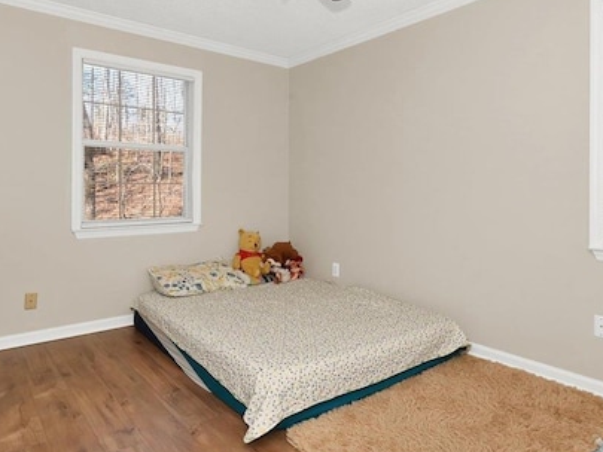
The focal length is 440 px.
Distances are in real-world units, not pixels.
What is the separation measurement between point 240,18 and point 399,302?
2.59 m

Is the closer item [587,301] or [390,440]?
[390,440]

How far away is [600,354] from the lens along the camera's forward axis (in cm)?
244

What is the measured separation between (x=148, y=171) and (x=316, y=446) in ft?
9.20

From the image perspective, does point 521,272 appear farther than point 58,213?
No

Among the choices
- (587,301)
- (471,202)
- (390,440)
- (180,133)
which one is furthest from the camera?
(180,133)

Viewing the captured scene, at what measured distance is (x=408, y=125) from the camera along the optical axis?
3.38 metres

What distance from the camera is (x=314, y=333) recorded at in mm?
2742

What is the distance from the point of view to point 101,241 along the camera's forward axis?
366 cm

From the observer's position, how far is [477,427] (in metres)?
2.19

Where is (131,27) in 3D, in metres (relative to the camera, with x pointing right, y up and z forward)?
(-1.41, 1.67, 3.59)

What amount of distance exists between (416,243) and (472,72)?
133 centimetres

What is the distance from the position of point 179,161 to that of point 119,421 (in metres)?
2.40

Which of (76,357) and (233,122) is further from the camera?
(233,122)

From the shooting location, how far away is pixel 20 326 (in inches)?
132

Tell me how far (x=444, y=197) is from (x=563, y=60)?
116 centimetres

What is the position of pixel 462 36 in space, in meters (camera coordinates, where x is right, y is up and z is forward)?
(1.15, 1.36, 2.96)

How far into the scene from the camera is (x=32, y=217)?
3336 mm

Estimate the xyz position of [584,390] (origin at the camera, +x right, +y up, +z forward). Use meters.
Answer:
(1.62, -0.93, 2.50)

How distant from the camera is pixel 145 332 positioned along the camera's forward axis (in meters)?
3.58

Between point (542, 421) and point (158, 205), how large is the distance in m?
3.32

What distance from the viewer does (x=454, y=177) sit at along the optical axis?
3.09 meters

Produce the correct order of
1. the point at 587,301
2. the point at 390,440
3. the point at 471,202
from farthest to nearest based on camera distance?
the point at 471,202
the point at 587,301
the point at 390,440
